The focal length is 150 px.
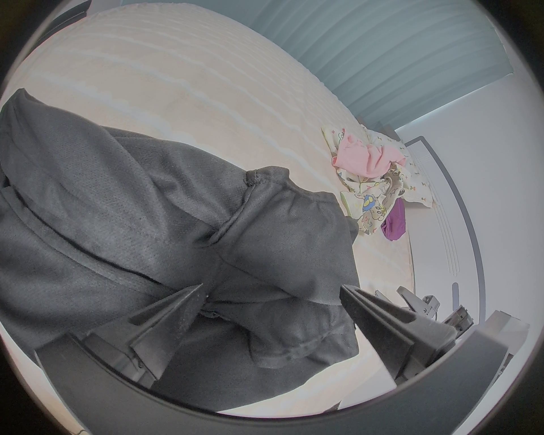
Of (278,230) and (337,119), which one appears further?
(337,119)

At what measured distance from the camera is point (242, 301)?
11.0 cm

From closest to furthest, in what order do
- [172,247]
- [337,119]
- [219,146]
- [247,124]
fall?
[172,247] < [219,146] < [247,124] < [337,119]

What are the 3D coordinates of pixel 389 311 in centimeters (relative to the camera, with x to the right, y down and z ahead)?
(5.7, 4.6, 5.1)

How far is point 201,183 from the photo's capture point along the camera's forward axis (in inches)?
4.41

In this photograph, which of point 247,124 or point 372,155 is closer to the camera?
point 247,124

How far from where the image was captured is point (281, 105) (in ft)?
0.797

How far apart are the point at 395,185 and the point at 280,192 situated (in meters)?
0.297

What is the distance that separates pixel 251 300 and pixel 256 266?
0.029 meters

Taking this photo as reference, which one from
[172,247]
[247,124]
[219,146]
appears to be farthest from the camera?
[247,124]

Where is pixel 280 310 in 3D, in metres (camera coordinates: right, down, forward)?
(0.008, 0.087, 0.123)

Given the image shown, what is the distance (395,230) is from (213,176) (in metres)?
0.520

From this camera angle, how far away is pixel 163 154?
0.318 ft

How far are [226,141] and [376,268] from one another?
389mm

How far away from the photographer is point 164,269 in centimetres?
8.2

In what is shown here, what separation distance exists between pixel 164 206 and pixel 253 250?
3.09 inches

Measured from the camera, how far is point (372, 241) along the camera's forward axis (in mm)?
313

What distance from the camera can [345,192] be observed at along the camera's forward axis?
0.861 ft

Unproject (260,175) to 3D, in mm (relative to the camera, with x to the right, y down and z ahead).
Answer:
(-11, -41, 139)

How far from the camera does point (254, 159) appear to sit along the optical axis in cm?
16.0

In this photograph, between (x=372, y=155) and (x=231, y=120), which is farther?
(x=372, y=155)

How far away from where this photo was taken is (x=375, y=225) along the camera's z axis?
9.56 inches

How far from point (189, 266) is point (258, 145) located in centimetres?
15.2
